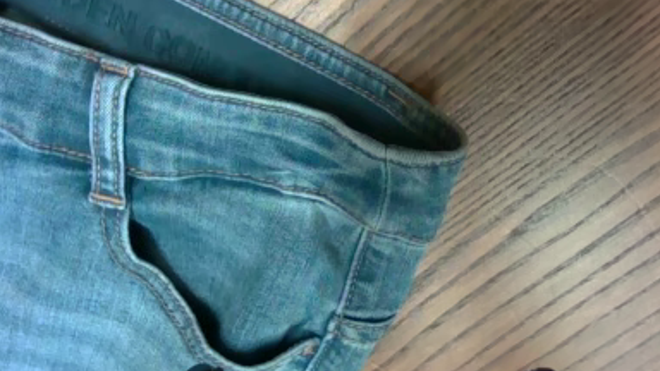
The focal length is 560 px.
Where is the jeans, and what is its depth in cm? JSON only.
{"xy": [140, 186], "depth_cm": 19.3}
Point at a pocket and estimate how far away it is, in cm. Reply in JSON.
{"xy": [246, 244], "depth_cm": 20.1}
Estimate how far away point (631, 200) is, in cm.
19.6
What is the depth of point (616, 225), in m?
0.201
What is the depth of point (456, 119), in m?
0.187
